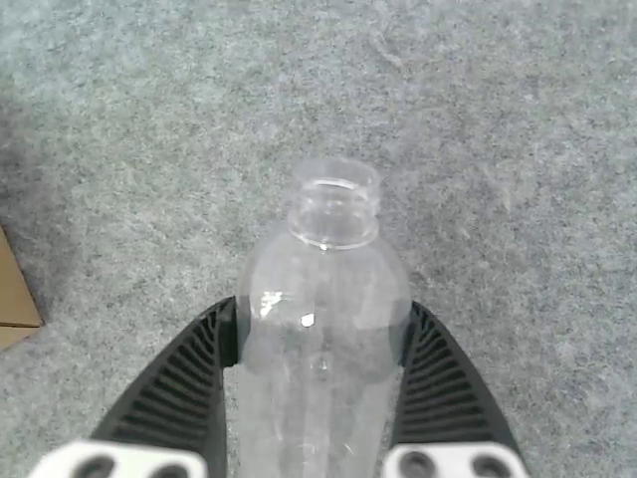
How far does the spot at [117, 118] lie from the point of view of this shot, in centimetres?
About 24.7 cm.
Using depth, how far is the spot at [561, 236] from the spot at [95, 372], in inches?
About 9.3 in.
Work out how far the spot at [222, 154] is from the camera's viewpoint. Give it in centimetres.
About 23.9 cm.
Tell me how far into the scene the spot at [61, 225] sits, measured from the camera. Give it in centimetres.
About 23.2 cm.
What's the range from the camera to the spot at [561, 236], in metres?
About 0.224 m.
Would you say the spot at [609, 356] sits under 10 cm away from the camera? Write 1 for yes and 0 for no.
0
